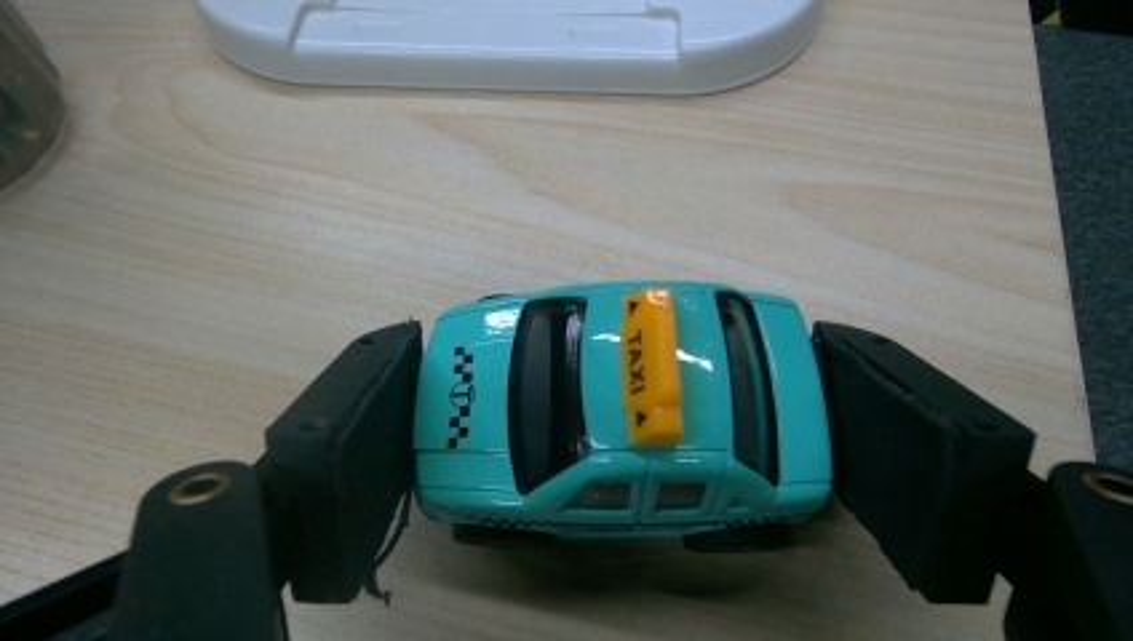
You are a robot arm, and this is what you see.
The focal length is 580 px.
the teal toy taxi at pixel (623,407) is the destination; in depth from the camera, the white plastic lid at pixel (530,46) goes closer
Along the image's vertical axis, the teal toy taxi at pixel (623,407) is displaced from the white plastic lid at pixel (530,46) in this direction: down.
